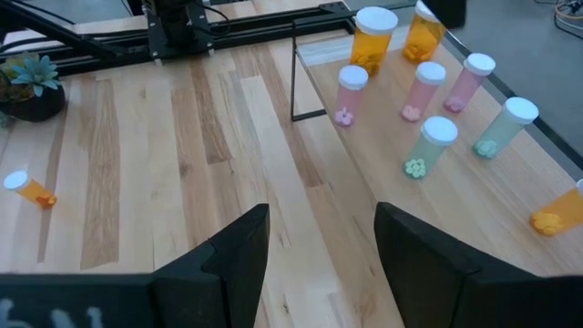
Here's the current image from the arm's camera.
Express, in the camera's frame, the shift needed to bring the white-capped pink bottle at (478, 63) to the location of the white cap at (377, 19): left/right, up/down, forward/back. 9.1 cm left, 5.7 cm up, 3.0 cm forward
With the gripper camera view in mind, would the white-capped pink bottle be narrower than 0.94 cm? True or false? false
